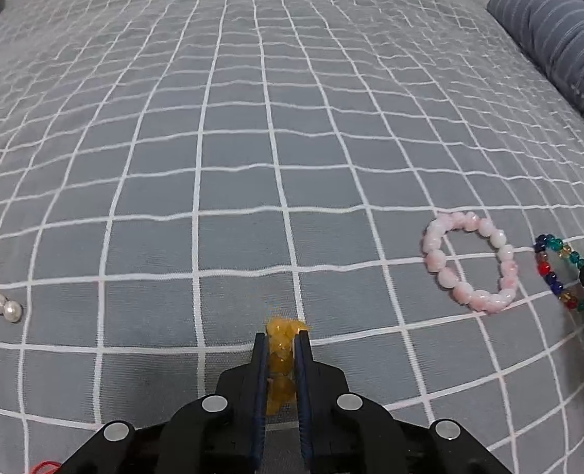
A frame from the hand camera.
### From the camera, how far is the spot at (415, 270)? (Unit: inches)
Approximately 6.5in.

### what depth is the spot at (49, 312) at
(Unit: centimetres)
Approximately 12.5cm.

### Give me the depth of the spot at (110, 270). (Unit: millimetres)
Maybe 143mm.

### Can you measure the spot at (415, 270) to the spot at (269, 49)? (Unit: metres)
Roughly 0.290m in a straight line.

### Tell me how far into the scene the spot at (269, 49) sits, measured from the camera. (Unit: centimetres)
About 31.4cm.

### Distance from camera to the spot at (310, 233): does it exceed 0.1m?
Yes

